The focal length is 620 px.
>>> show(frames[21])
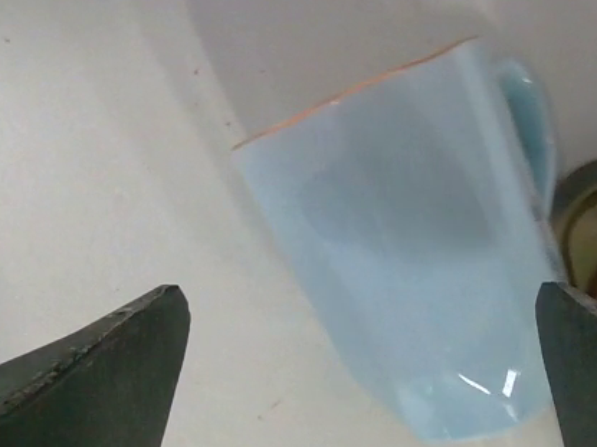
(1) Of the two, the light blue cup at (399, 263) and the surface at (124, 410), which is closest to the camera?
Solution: the surface at (124, 410)
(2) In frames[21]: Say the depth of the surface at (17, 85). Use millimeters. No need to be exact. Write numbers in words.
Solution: two hundred thirty-three millimetres
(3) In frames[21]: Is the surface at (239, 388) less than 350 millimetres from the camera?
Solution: yes
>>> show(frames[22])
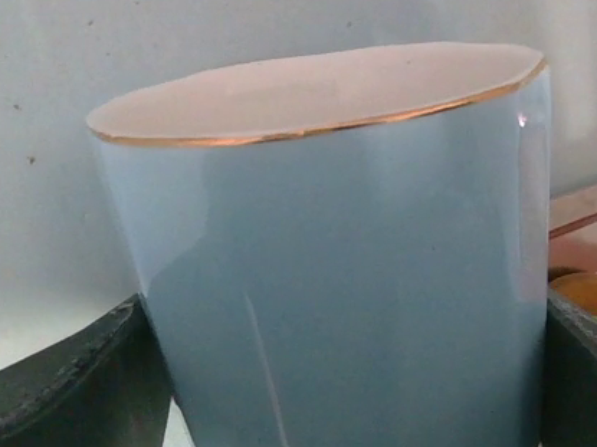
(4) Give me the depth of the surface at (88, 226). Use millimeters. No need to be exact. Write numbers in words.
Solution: one hundred forty-six millimetres
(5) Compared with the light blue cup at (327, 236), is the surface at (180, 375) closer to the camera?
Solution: no
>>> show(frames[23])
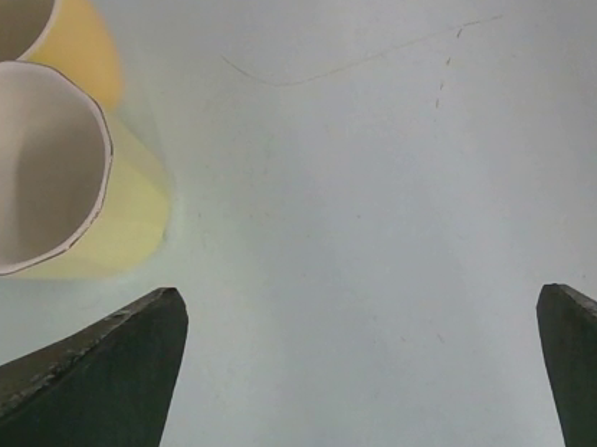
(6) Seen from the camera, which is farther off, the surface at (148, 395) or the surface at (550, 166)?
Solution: the surface at (550, 166)
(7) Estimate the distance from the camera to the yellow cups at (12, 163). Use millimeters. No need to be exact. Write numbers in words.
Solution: two hundred sixty-seven millimetres
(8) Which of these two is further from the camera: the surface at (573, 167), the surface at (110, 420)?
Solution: the surface at (573, 167)
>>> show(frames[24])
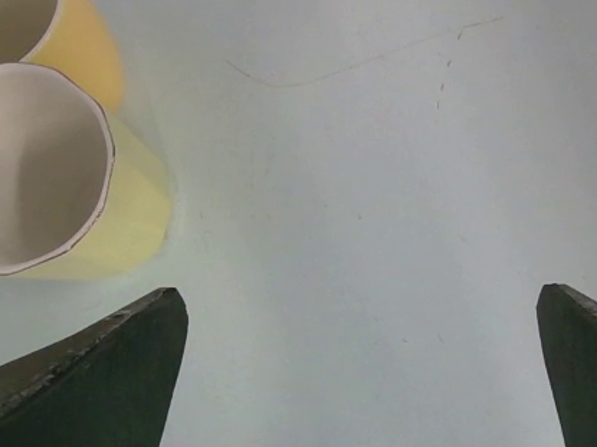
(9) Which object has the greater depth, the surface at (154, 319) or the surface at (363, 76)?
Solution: the surface at (363, 76)
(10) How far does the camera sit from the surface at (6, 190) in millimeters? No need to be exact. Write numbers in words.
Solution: two hundred sixty-seven millimetres
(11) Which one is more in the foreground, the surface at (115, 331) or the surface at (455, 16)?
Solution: the surface at (115, 331)
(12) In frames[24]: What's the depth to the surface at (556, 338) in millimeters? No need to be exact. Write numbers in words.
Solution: one hundred twenty-nine millimetres
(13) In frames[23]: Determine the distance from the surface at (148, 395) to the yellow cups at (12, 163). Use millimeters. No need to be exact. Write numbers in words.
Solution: one hundred seventy-four millimetres
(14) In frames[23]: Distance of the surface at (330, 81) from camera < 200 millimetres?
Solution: no
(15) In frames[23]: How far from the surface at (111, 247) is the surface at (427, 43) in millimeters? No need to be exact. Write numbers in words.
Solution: two hundred nine millimetres
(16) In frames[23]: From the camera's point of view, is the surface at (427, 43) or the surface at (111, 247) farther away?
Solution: the surface at (427, 43)
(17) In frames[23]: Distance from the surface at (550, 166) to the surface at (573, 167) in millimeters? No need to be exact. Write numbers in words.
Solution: thirteen millimetres
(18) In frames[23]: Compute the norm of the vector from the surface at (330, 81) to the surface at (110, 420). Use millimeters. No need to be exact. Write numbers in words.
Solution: two hundred eighty millimetres
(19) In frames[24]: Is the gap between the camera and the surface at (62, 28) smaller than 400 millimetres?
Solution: yes
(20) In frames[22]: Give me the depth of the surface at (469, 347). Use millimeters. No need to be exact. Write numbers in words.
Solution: one hundred millimetres
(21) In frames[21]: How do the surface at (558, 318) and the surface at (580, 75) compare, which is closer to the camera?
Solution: the surface at (558, 318)
